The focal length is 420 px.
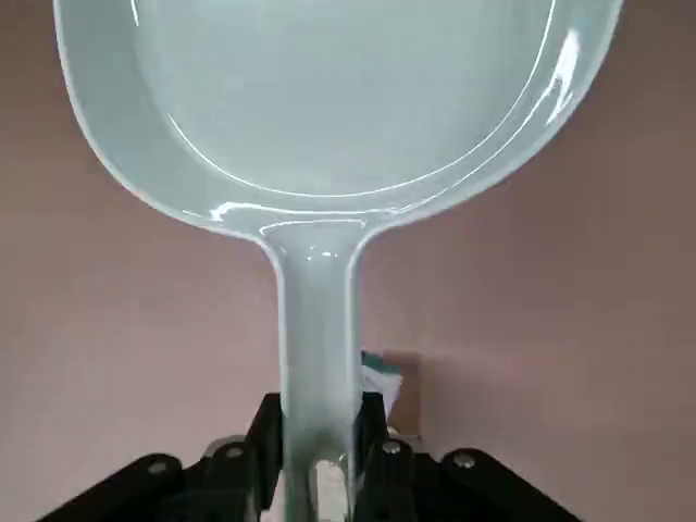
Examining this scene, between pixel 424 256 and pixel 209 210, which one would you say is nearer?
pixel 209 210

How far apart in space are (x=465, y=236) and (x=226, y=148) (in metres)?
0.192

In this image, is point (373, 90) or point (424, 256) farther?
point (424, 256)

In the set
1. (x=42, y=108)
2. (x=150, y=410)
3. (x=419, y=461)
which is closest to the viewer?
(x=419, y=461)

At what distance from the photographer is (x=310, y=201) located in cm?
20.4

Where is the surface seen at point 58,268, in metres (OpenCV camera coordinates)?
(-0.275, 0.005, 0.394)

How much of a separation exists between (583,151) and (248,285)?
0.917 feet

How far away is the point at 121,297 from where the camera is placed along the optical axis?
0.394 m

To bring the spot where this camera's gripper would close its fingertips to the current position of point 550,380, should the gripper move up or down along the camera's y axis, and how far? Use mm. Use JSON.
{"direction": "down", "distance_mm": 44}

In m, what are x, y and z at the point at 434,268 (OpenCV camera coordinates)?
(0.068, 0.004, 0.336)

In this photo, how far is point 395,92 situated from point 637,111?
0.607ft

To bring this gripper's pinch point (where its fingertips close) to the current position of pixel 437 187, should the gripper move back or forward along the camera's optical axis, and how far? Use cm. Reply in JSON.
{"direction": "forward", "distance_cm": 3.2}

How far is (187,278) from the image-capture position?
0.376 m

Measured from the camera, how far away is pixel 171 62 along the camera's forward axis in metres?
0.207

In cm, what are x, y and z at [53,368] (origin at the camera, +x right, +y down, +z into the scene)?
(-31.0, 11.1, 43.8)

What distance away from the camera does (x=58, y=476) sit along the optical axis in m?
0.494

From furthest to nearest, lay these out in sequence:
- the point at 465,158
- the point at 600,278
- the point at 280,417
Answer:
the point at 600,278 → the point at 465,158 → the point at 280,417

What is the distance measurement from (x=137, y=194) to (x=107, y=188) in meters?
0.232

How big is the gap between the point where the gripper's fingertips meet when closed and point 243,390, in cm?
27.8

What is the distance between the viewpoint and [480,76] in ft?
0.639

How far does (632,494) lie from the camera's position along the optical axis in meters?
0.377

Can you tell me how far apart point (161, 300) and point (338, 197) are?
255mm

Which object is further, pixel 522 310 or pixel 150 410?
pixel 150 410

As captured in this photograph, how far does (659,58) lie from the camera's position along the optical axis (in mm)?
265

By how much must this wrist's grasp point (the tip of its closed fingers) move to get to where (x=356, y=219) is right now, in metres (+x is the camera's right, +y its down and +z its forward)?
(0.011, -0.073, 0.018)

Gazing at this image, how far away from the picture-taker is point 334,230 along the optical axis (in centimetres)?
16.2

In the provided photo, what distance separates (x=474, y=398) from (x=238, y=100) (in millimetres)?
306
